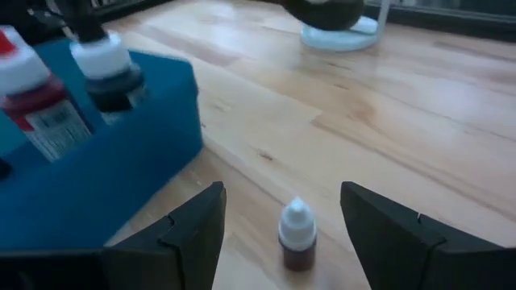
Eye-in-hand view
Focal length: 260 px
Aligning the TCP with the red-capped bottle seen at (36, 104) requires a shift to the left.
The horizontal and vertical correction to target the small brown bottle seen at (298, 229) is 0.7 cm to the right and 1.9 cm down.
The along-axis distance from the fingertips to the red-capped bottle seen at (36, 104) works out to 4.8 cm.
The small brown bottle seen at (298, 229) lies at roughly 11.5 cm from the camera.
